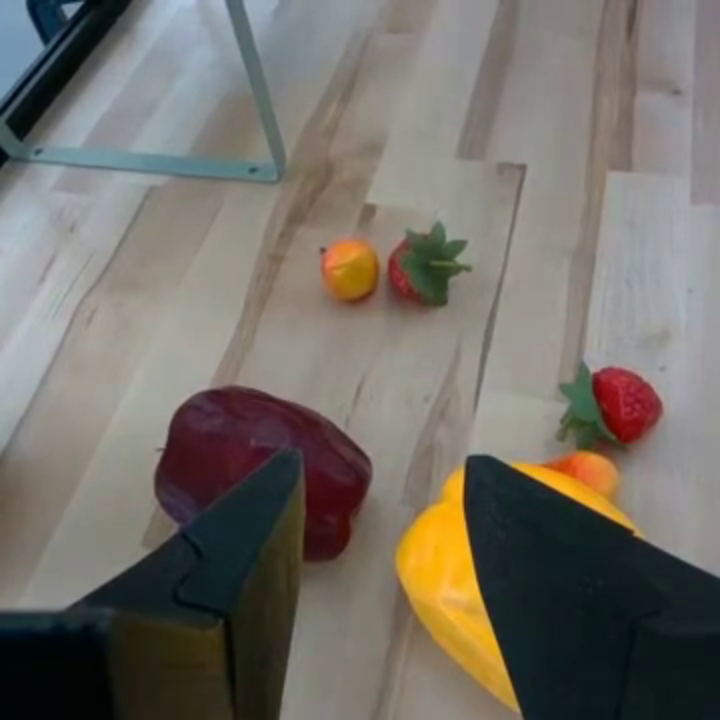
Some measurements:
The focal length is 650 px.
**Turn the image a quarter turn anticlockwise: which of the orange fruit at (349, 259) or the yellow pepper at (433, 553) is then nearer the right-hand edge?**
the yellow pepper

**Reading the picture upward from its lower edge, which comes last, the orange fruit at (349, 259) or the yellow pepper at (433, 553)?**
the orange fruit

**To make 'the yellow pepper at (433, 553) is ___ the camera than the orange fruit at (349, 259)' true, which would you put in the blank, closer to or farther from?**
closer to

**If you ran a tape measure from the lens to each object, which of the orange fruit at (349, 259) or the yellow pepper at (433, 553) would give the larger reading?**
the orange fruit

